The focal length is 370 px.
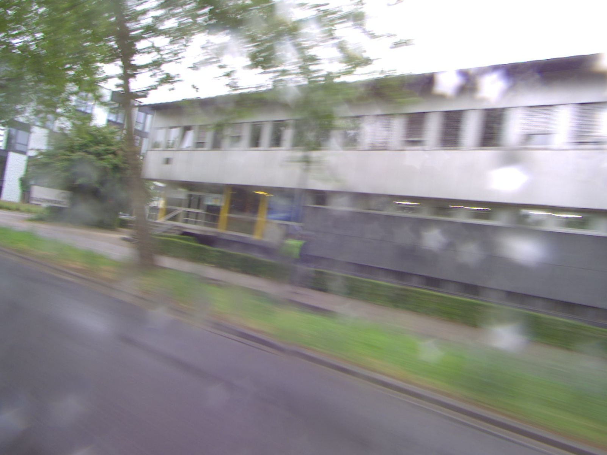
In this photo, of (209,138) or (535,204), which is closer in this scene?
(535,204)

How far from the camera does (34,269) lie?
827 cm

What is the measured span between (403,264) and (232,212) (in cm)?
1225

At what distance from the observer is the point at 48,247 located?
11.5 m

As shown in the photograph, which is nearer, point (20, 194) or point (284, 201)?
point (284, 201)

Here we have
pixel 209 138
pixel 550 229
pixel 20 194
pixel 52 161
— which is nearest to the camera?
pixel 550 229

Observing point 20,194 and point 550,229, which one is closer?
point 550,229

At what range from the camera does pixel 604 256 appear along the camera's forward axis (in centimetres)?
1185

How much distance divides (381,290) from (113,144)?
1056 inches

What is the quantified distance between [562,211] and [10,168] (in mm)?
57324

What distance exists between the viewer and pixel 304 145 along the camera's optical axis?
779cm

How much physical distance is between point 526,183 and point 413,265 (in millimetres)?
5064

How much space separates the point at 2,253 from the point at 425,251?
13.7 metres

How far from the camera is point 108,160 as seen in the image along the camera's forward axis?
29097mm

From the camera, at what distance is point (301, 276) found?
10.9m

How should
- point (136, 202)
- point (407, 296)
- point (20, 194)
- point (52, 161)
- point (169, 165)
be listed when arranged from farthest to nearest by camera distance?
1. point (20, 194)
2. point (52, 161)
3. point (169, 165)
4. point (407, 296)
5. point (136, 202)

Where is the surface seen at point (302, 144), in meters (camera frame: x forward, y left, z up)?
(7.64, 0.02, 1.62)

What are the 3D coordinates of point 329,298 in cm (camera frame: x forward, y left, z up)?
(1041, -72, -192)

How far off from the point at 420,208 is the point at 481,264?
10.6 feet

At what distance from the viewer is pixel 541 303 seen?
41.8 ft

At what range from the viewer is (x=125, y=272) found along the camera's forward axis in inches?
333

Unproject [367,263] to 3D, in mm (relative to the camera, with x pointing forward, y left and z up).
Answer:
(16631, -2888, -1572)

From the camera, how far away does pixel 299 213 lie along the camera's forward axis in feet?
63.8
